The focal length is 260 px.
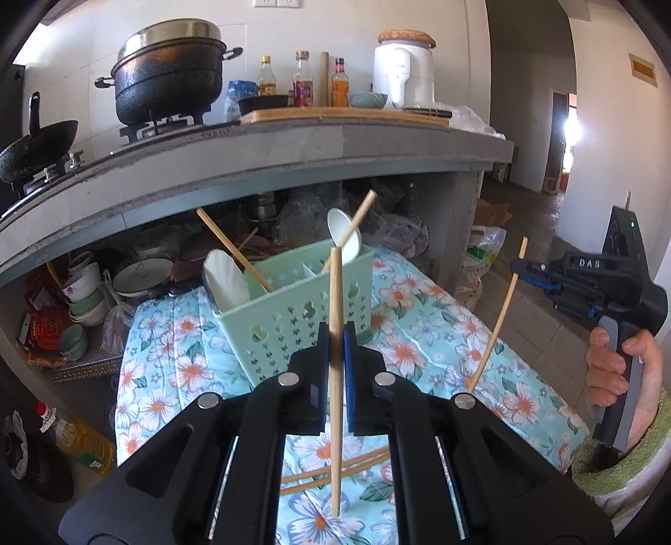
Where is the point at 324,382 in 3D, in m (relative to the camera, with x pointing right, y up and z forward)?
(-0.004, -0.039, 0.081)

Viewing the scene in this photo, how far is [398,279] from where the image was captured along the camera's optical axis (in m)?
0.488

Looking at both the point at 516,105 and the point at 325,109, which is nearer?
the point at 325,109

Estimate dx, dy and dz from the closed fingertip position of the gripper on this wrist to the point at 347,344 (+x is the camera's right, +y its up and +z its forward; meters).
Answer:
(0.004, 0.003, -0.028)

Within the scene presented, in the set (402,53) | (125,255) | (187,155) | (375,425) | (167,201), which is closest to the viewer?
(375,425)

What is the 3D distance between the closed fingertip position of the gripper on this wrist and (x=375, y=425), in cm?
6.7

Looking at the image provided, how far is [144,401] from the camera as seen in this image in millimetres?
242

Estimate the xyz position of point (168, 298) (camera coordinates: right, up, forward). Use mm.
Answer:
(-340, -64, 435)

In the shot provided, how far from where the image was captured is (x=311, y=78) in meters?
0.655

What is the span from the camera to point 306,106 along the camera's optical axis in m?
0.693

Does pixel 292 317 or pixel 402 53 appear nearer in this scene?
pixel 292 317

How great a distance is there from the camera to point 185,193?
348 mm

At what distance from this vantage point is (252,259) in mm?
614

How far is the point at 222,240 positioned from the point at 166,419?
0.795ft

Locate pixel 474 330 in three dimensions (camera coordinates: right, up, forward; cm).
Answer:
(22.6, -10.6, 37.4)

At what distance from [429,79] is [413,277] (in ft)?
2.462

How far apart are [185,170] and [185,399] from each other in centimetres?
31.1

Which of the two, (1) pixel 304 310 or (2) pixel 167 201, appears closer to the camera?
(1) pixel 304 310

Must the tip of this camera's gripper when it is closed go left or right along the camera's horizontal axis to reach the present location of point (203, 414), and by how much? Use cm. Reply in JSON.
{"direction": "left", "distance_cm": 3.9}

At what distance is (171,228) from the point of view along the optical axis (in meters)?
0.697

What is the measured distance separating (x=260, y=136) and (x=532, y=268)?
1.259 feet

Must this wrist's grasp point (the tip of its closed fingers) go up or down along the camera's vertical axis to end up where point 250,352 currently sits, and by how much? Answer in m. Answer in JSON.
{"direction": "down", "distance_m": 0.058}

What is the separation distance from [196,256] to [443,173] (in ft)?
2.331

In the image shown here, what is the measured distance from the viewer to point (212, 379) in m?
0.296

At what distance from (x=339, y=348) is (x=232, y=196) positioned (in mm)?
371

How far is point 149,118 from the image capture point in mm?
364

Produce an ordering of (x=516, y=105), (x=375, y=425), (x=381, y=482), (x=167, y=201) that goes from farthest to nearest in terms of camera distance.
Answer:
(x=516, y=105), (x=167, y=201), (x=381, y=482), (x=375, y=425)
